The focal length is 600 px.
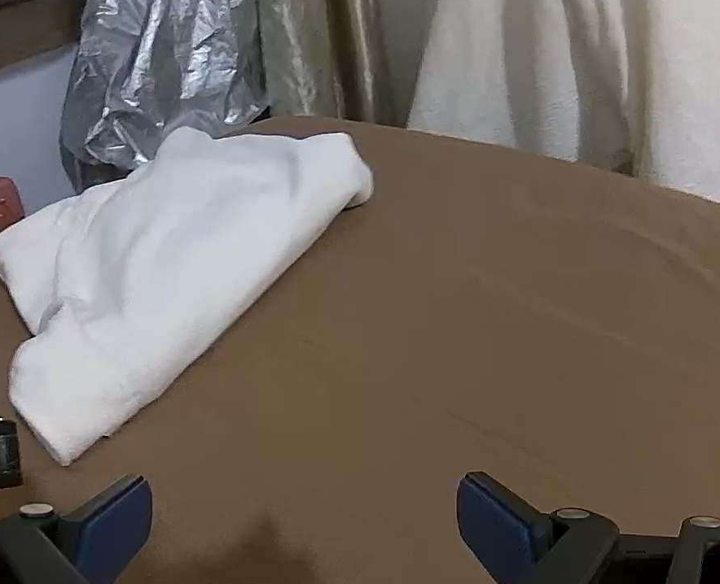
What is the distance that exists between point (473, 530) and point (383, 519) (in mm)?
183

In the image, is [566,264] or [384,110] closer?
[566,264]

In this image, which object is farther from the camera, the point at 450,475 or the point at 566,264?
the point at 566,264

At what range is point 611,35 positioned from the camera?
0.71m

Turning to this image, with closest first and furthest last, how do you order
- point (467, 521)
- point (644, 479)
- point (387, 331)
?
point (467, 521), point (644, 479), point (387, 331)

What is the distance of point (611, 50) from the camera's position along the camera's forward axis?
2.377 feet

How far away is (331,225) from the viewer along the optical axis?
1.765ft

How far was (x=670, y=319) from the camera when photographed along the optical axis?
0.40 m

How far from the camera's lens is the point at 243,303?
440mm

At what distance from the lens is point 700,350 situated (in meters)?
0.37

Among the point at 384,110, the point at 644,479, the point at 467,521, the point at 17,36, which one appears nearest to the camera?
the point at 467,521

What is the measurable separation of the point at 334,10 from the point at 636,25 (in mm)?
718

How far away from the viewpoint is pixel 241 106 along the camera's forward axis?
45.91 inches

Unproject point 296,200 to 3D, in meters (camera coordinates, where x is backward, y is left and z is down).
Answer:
(-0.494, 0.052, -0.076)

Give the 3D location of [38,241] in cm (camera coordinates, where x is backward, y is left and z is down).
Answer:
(-48.9, 28.9, -5.1)

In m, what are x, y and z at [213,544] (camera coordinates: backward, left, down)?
(-0.283, 0.074, 0.130)

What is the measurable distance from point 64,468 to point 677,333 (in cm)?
42.4

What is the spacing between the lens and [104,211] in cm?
49.4

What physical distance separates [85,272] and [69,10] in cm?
79.0

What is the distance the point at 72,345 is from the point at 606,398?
338mm

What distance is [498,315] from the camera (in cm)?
41.3

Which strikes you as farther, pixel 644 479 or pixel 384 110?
pixel 384 110

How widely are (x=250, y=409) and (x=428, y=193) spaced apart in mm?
309
